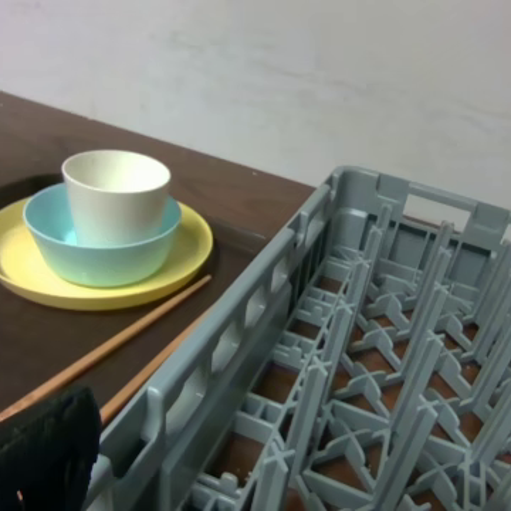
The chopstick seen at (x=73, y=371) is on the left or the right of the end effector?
Hmm, left.

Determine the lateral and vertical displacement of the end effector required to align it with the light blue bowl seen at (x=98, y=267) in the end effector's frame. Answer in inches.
Go 6.5 inches left and 3.2 inches down.

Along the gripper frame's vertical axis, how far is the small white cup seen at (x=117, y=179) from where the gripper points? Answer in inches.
Shift 1.1 inches down.

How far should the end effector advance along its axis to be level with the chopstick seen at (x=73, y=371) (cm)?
That'd be 16.0 centimetres.

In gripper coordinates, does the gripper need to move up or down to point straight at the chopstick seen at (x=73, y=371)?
It's down in the gripper's frame.

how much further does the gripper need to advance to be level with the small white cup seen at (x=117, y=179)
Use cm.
Something like 28.7 centimetres.

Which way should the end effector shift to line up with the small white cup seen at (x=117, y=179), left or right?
The answer is left.

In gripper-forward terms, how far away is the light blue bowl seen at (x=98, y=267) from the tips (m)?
0.236 metres from the fingertips.

